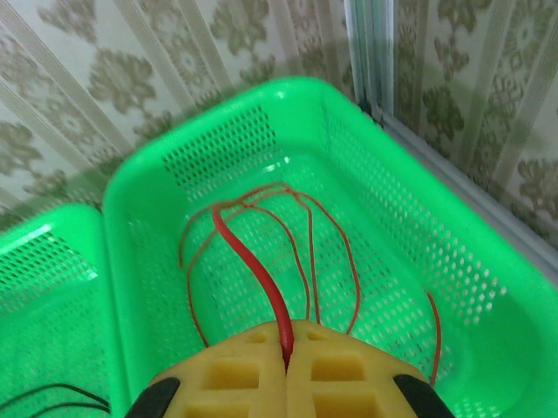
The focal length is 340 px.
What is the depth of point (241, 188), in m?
0.427
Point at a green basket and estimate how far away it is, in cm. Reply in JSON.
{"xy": [55, 306], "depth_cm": 40.4}
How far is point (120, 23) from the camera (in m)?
0.319
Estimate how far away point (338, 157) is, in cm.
37.5
